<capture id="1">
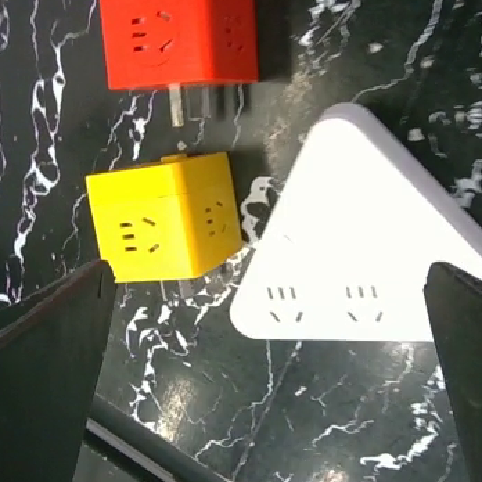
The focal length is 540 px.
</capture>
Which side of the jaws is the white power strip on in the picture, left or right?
right

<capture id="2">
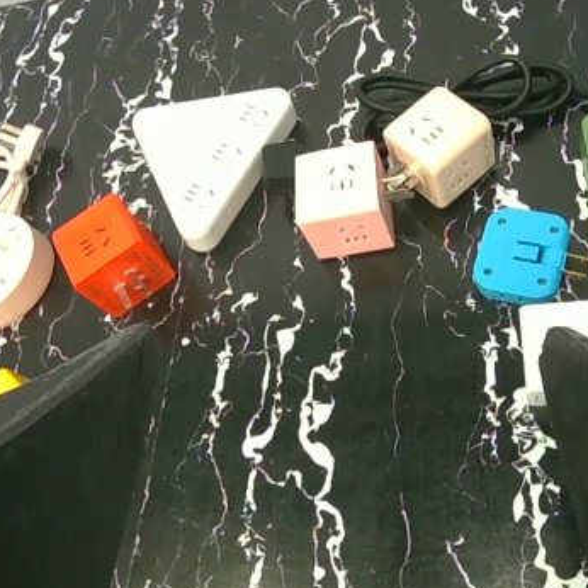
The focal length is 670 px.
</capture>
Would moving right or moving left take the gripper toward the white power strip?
left

